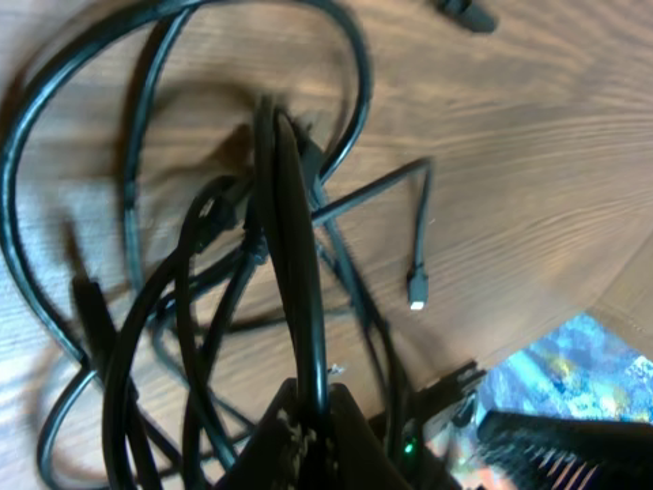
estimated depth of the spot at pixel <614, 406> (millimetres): 790
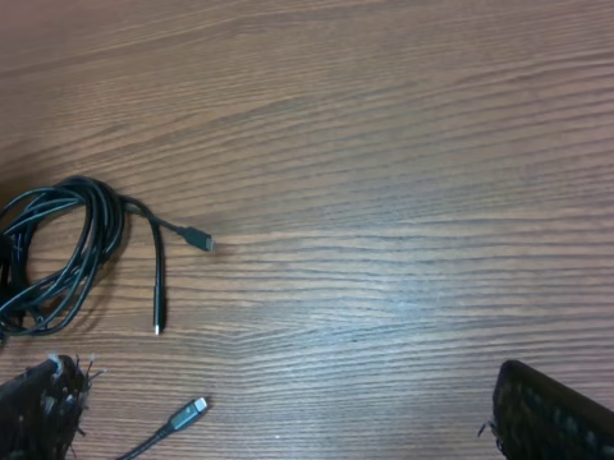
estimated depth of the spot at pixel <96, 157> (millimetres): 372
